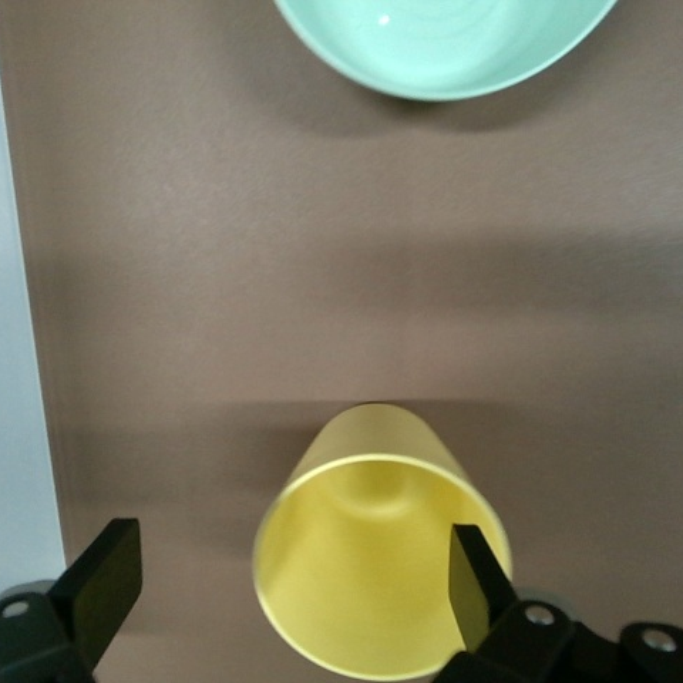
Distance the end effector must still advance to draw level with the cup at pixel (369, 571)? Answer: Approximately 5.0 centimeters.
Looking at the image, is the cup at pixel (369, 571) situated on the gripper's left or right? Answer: Looks like right.
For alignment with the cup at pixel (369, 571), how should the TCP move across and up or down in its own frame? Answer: Shift 2.6 centimeters right and 3.0 centimeters down.
